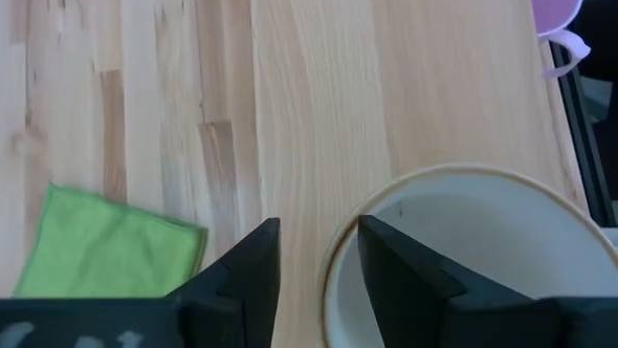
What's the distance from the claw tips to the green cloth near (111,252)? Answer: It measures 13.4 in.
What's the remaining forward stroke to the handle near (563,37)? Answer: 8.6 in ahead.
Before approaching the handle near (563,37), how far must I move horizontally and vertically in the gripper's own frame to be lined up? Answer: To center the handle near (563,37) on the tool axis, the gripper moves 9.0 in right and 2.6 in up.
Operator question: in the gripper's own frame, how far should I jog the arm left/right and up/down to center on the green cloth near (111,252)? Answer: Move the gripper 8.1 in left and 6.1 in down.
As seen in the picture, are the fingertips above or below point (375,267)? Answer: In the picture, the fingertips are above point (375,267).
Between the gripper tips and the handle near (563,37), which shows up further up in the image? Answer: In the image, the handle near (563,37) appears further up.
